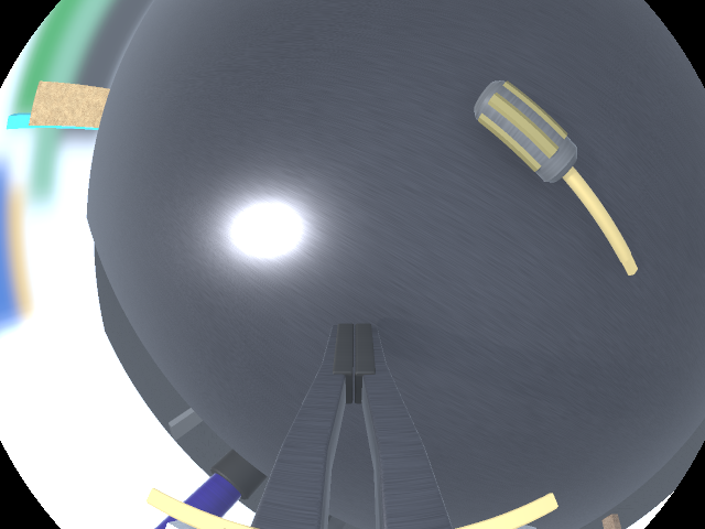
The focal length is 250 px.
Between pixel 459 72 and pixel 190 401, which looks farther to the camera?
pixel 190 401

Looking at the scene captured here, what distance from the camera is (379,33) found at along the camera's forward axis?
99mm

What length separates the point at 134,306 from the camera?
282 mm

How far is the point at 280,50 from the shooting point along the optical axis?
123mm

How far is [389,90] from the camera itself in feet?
0.350

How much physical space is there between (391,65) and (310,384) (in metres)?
0.209

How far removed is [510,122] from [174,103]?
0.300 metres

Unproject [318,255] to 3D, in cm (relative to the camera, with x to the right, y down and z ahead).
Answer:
(-1.9, -0.5, 13.8)

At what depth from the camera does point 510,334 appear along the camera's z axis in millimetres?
106

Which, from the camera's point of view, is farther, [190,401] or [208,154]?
[190,401]

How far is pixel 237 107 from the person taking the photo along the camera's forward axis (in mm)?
143

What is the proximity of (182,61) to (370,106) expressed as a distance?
0.869 feet

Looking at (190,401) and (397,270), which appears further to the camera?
(190,401)

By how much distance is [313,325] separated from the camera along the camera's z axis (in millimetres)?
148

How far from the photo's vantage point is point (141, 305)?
0.872 ft

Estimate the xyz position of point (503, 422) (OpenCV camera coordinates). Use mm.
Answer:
(97, 101, 112)

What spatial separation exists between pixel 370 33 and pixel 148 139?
11.28 inches
